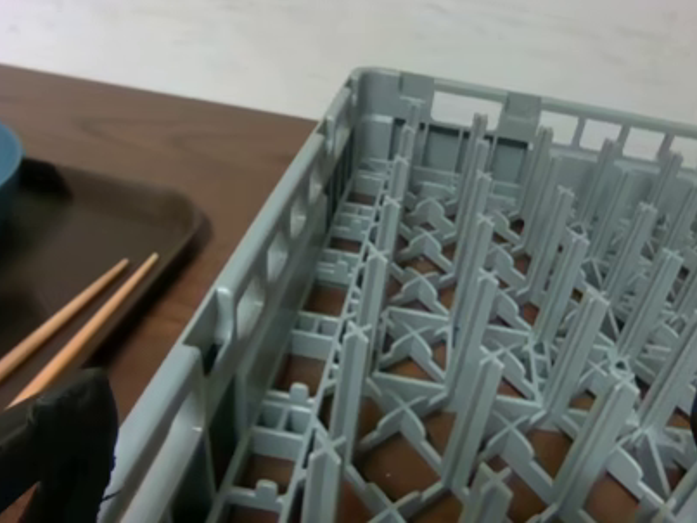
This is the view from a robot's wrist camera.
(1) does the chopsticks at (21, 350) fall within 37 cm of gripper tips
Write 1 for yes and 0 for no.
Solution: 1
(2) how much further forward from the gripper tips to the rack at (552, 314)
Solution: 210 mm
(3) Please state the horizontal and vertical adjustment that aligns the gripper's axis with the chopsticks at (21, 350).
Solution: 200 mm left / 114 mm down
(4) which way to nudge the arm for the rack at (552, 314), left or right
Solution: right
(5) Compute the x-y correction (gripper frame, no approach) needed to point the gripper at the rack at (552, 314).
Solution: 85 mm right / 127 mm down
